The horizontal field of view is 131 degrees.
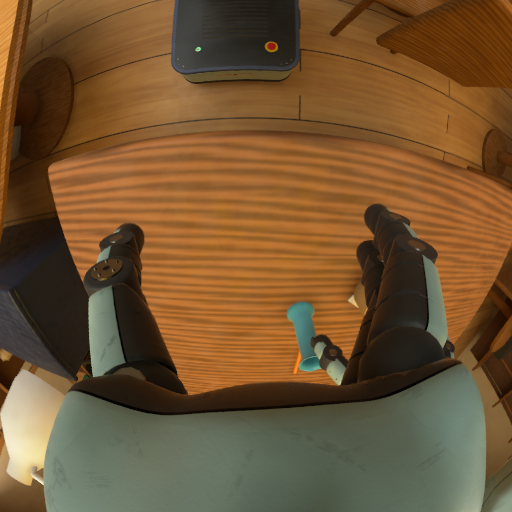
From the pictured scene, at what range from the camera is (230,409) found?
2.8cm

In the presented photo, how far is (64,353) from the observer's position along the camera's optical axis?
68.5cm

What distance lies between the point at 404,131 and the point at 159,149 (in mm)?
1299

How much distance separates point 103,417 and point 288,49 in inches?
38.16

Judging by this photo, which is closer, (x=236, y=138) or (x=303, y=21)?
(x=236, y=138)

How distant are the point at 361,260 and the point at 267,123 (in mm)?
1019

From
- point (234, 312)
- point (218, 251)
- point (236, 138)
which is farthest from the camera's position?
point (234, 312)

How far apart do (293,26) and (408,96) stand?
0.781m

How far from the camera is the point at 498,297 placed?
1361 millimetres

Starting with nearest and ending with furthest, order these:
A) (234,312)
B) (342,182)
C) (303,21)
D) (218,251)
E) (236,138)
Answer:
1. (236,138)
2. (342,182)
3. (218,251)
4. (234,312)
5. (303,21)

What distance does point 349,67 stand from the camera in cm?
77.3

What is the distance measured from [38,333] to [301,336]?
970 millimetres

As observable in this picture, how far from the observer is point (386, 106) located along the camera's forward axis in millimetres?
869

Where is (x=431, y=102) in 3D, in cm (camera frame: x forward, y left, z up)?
(81.4, -105.0, 91.8)

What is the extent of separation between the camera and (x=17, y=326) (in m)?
0.515

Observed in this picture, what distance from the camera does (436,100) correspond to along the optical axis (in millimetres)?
800

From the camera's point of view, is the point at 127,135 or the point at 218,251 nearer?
the point at 218,251

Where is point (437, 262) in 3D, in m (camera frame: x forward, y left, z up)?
(0.416, -0.438, -0.016)

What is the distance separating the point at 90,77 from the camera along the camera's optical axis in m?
0.700

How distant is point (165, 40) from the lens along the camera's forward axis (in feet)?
2.194

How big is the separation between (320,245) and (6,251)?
1534mm

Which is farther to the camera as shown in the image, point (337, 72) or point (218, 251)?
point (337, 72)

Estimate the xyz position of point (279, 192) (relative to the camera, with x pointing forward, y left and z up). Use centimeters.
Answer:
(33.2, -3.6, 9.7)
